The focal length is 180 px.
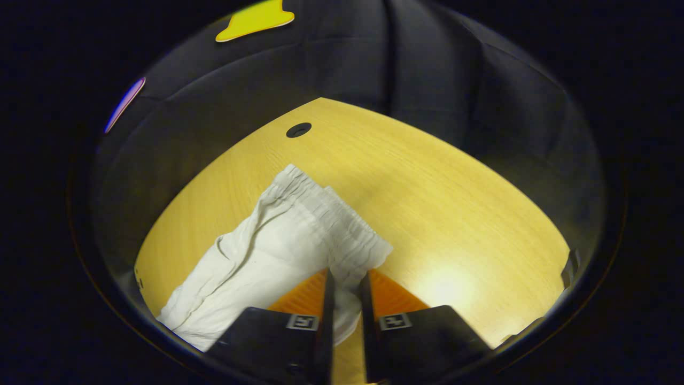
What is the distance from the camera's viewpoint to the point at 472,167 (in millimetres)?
177

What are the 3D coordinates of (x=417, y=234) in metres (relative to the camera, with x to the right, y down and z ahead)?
(0.071, 0.040, 0.149)

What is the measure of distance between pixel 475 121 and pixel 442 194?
53.2 cm

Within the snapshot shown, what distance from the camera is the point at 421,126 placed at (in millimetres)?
489

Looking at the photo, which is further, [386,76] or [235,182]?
[386,76]

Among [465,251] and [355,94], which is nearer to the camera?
[465,251]

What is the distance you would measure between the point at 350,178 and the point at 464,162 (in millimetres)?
156

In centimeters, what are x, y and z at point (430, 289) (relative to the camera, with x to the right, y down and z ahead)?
(7.5, 9.0, 11.4)

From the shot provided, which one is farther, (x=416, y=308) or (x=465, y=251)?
(x=465, y=251)

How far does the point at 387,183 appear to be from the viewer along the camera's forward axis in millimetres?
192

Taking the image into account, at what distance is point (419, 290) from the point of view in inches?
4.56

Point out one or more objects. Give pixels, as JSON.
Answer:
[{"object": "gathered waistband", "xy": [331, 214]}]

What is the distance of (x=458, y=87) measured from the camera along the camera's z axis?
0.32m

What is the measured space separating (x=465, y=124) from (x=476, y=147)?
12.1cm

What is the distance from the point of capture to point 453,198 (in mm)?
161

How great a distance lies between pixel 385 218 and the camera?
16.8cm

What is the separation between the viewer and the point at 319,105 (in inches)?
14.68

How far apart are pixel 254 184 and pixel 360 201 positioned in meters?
0.17
